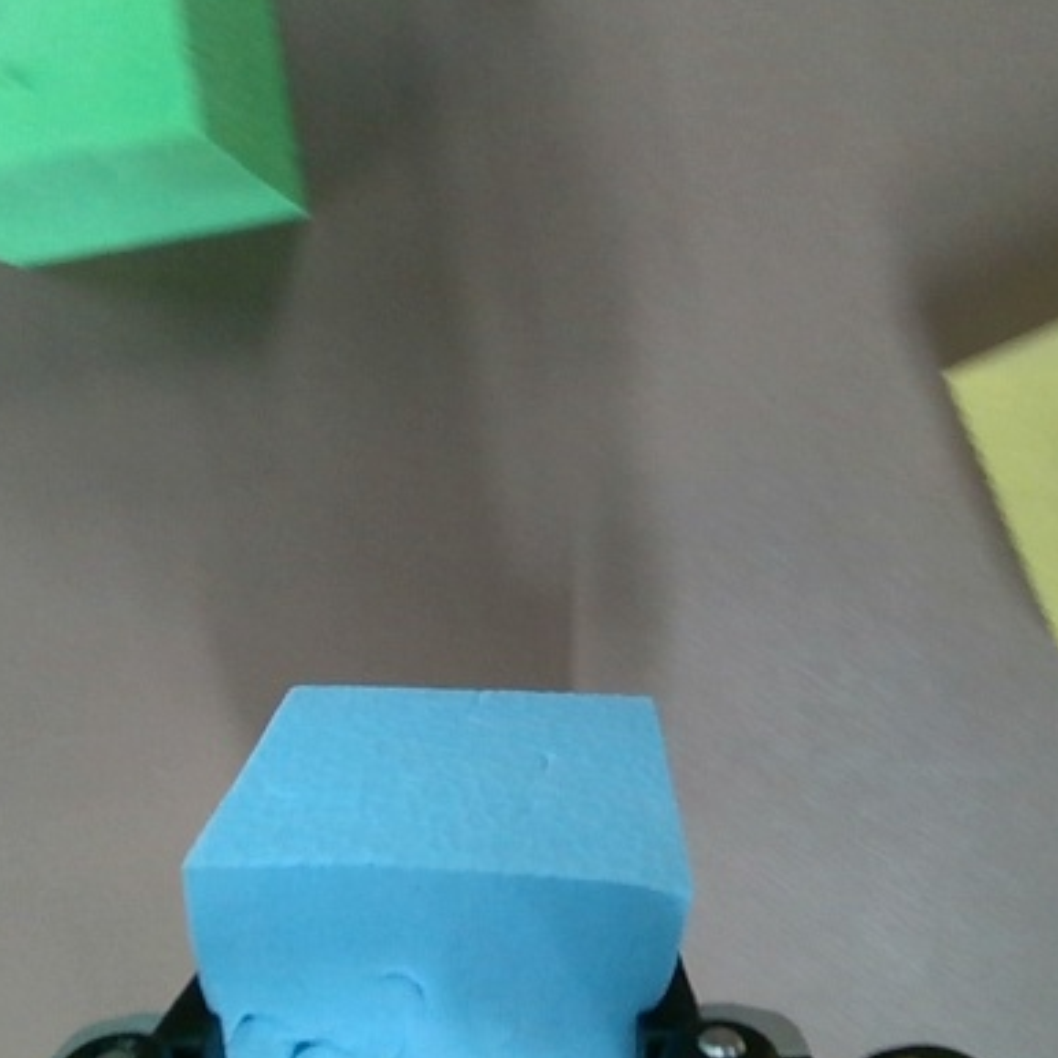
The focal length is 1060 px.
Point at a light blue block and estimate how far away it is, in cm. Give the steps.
Position in the image: (437, 878)
Opposite edges: (195, 953), (675, 953)
Size in the image = 675 - 195 = 480 px
True size ≈ 5.4 cm
Distance from the camera = focal length · true size / size in the image = 1060 · 5.4 / 480 = 11.9 cm
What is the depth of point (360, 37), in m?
0.203
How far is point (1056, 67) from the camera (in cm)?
19.5
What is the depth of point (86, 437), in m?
0.216
